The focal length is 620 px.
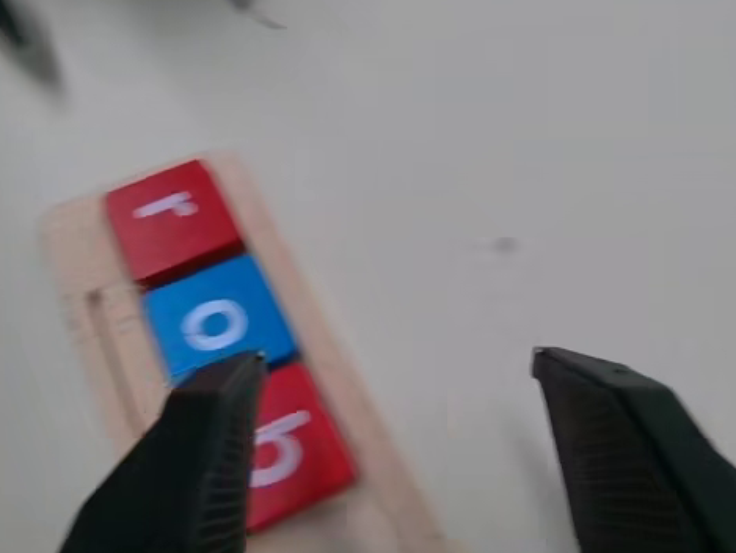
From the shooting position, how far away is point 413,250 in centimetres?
17.8

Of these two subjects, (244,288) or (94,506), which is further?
(244,288)

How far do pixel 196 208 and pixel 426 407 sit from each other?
0.08 meters

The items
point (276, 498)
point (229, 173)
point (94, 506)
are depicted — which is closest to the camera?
point (94, 506)

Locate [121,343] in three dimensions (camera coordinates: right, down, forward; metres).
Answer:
(-0.063, 0.017, 0.155)

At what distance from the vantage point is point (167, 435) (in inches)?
2.76

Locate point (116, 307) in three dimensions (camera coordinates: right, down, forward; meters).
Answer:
(-0.066, 0.008, 0.159)

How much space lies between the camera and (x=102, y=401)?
0.15 m

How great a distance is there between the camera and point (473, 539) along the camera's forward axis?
14.3cm

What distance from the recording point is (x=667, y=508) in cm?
6.7

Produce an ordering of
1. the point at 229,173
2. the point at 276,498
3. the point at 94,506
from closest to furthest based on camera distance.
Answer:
the point at 94,506 < the point at 276,498 < the point at 229,173

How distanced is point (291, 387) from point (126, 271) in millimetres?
56

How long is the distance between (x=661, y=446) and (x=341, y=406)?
97 mm

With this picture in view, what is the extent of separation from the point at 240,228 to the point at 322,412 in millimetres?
55

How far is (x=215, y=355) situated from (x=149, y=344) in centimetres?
2.0

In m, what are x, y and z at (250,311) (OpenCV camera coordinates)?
(-0.030, 0.009, 0.154)

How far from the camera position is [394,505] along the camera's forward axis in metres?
0.15

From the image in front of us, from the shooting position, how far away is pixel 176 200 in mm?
169

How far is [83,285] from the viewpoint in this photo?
0.16 metres

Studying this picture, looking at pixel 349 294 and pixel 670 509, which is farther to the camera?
pixel 349 294

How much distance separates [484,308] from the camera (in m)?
0.17

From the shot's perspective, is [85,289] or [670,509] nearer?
[670,509]

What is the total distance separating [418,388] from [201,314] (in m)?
0.06
